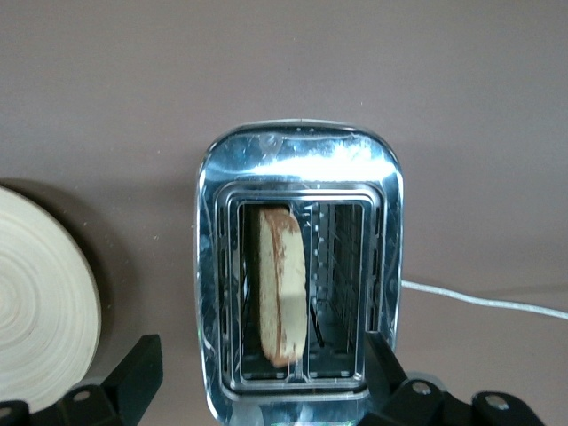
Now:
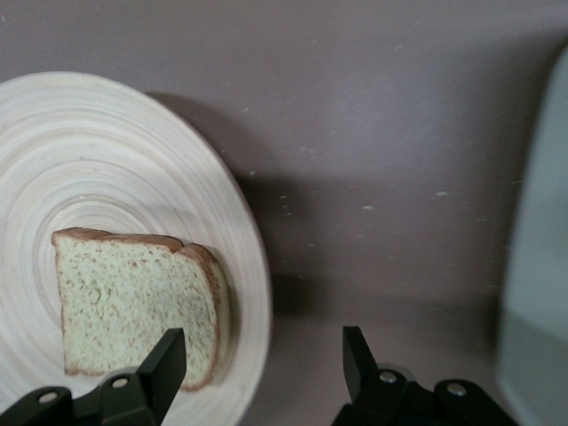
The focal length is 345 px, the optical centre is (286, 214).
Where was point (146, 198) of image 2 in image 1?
[14, 245]
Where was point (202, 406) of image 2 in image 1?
[66, 367]
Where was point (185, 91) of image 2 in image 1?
[34, 177]
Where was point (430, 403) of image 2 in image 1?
on the gripper
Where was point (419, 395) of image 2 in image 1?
on the gripper
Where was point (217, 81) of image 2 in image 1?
[55, 170]
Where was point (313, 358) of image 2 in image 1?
[138, 328]
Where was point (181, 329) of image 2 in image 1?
on the gripper
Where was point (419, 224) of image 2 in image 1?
[183, 243]
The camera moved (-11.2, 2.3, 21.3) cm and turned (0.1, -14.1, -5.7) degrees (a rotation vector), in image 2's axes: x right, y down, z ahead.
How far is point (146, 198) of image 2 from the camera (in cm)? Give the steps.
Match in image 1: (14, 245)
Lens distortion: small
Corrected for the turn = (14, 245) rotated by (-0.1, 14.1, 5.7) degrees = (130, 222)
Disparity in y = 222 − 198 = 24 px
Pixels from centre = 222 − 214 = 8 px
Depth = (focal length × move down − pixels from centre × move ahead) / disparity = (345 × 2.3 − 8 × 21.3) / 24 = (793.5 − 170.4) / 24 = 623.1 / 24 = 26.0 cm
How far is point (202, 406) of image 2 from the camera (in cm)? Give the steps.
Match in image 1: (66, 367)
Lens distortion: small
Corrected for the turn = (66, 367) rotated by (-0.1, 14.1, 5.7) degrees = (159, 334)
Disparity in y = 334 − 406 = -72 px
Pixels from centre = 334 − 214 = 120 px
Depth = (focal length × move down − pixels from centre × move ahead) / disparity = (345 × 2.3 − 120 × 21.3) / (-72) = (793.5 − 2556) / (-72) = -1762.5 / (-72) = 24.5 cm
